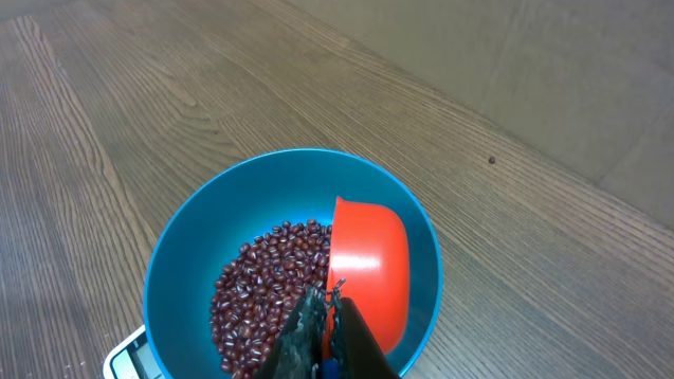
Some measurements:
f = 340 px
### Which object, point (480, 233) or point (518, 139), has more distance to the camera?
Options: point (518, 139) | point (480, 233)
point (518, 139)

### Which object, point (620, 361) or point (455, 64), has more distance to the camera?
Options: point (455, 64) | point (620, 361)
point (455, 64)

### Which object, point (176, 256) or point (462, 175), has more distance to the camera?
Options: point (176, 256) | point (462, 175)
point (462, 175)

